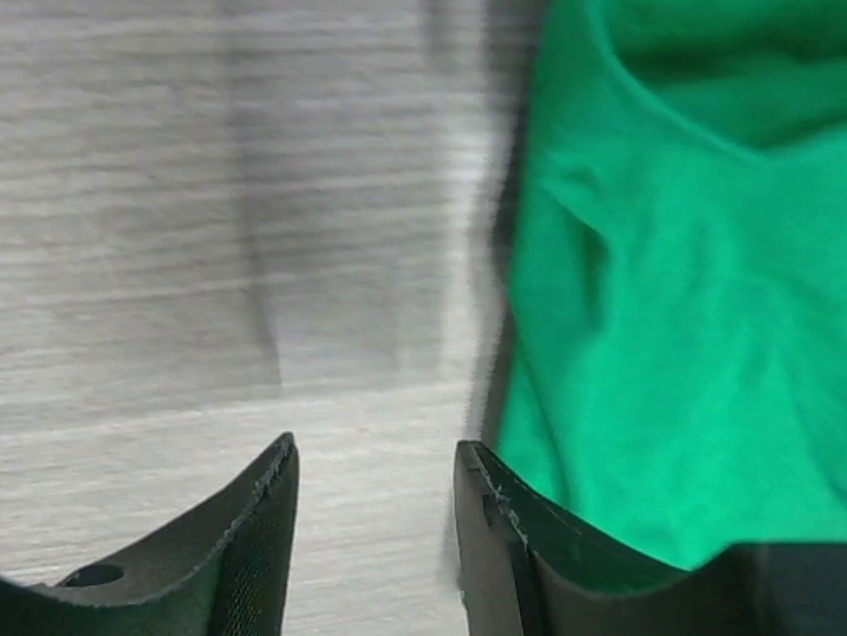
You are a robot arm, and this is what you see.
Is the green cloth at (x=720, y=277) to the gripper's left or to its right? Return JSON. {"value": "right"}
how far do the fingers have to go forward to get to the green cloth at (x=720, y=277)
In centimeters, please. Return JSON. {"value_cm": 3.2}
